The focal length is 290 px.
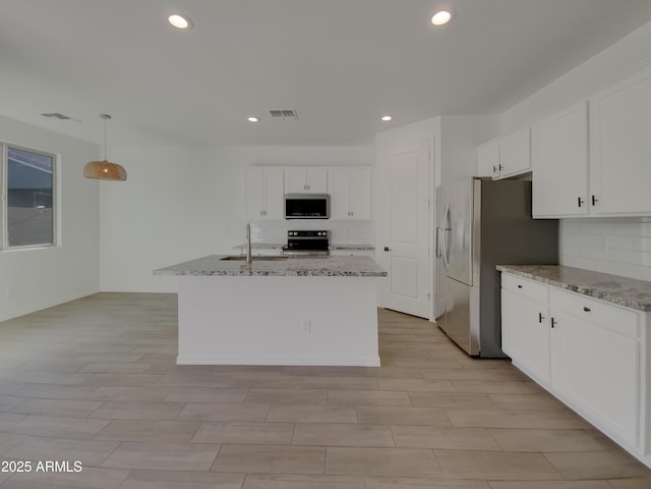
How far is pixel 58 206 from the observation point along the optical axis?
4641mm

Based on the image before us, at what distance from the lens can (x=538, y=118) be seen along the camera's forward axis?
8.48ft

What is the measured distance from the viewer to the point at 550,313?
2.11 m

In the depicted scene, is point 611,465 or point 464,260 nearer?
point 611,465

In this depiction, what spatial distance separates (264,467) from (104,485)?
776 mm

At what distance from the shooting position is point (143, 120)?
12.9 ft

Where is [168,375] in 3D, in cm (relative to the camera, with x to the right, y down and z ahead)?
(-133, 110, 248)

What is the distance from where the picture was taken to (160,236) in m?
5.36

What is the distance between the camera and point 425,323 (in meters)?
3.78

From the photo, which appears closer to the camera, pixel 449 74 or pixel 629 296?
pixel 629 296

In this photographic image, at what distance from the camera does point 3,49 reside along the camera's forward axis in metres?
2.30

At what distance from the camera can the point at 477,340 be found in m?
2.78

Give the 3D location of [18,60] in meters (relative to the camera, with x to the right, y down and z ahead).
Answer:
(-2.58, -1.54, 2.47)

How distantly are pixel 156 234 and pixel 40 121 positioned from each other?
2169mm

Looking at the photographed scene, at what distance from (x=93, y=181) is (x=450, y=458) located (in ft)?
20.9

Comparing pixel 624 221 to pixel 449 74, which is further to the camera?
pixel 449 74

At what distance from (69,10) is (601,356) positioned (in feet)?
12.8

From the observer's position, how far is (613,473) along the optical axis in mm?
1516

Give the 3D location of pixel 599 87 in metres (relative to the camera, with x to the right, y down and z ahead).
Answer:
(1.88, -1.08, 2.02)

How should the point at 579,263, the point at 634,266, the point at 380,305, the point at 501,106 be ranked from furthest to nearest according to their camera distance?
the point at 380,305
the point at 501,106
the point at 579,263
the point at 634,266

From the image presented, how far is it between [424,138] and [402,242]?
143 cm

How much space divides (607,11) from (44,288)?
22.5 ft

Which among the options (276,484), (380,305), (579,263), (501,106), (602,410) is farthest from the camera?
(380,305)
